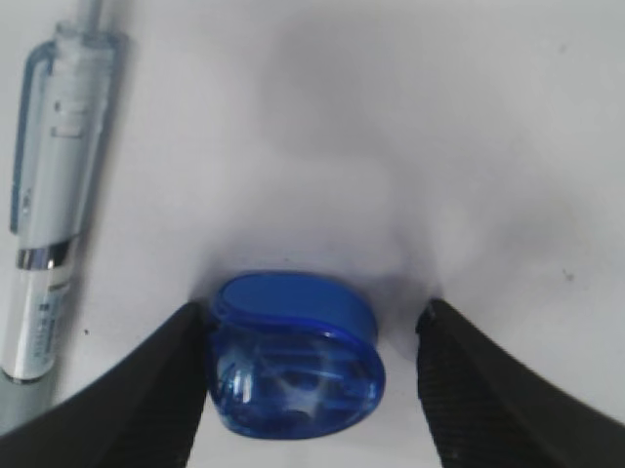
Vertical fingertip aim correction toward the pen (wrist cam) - Up
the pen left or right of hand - Left
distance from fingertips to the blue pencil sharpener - 2.2 cm
